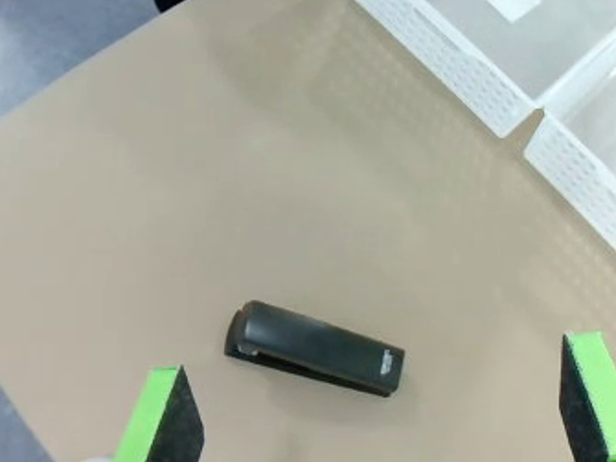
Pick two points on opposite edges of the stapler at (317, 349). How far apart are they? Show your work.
Physical size ≈ 11.7 cm
Opposite edges: (231, 325), (401, 372)
Apparent size = sqrt((401 - 231)^2 + (372 - 325)^2) = 176 px
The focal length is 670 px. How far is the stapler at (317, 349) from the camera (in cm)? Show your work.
Distance from the camera = focal length * physical size / apparent size = 670 * 11.7 / 176 = 44.5 cm
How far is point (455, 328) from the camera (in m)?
0.482
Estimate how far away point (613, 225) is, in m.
0.507
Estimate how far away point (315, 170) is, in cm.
52.0
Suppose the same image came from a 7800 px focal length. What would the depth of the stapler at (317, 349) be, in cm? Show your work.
Distance from the camera = focal length * physical size / apparent size = 7800 * 11.7 / 176 = 518.5 cm
